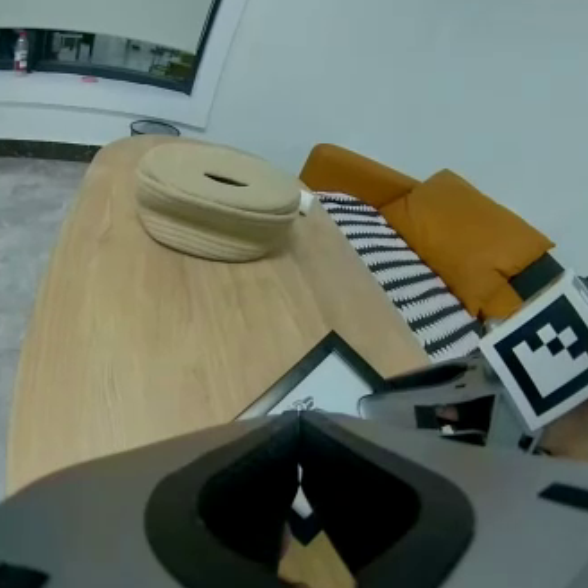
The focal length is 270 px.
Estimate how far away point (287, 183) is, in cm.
38.4
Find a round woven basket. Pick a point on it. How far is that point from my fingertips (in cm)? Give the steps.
Where the fingertips would meet: at (311, 401), depth: about 11.0 cm
Round woven basket: at (216, 199), depth: about 29.9 cm
Ahead = object depth - fingertip depth = 29.9 - 11.0 = 18.9 cm
Right of the fingertips: about -9.6 cm
Down from the fingertips: about -14.2 cm
Straight-line distance = sqrt(ahead^2 + right^2 + down^2) = sqrt(18.9^2 + (-9.6)^2 + (-14.2)^2) = 25.5 cm
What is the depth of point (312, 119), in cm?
132.7
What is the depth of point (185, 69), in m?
1.177
